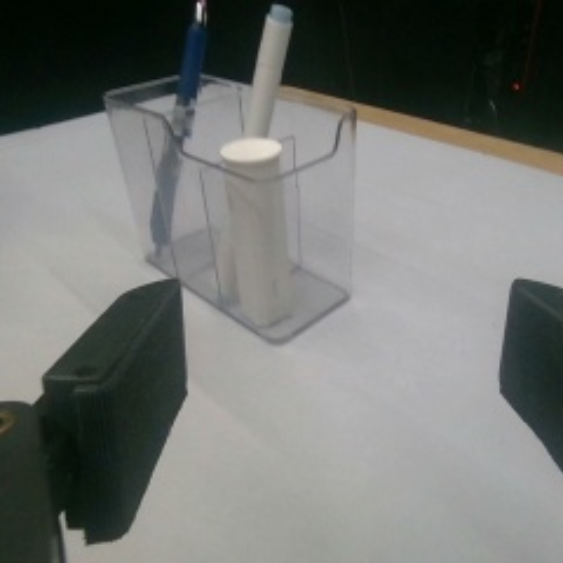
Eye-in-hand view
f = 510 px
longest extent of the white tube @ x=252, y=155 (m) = 0.087
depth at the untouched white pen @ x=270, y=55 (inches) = 9.6
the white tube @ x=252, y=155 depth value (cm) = 21.3
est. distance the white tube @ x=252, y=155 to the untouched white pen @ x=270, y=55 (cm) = 6.4
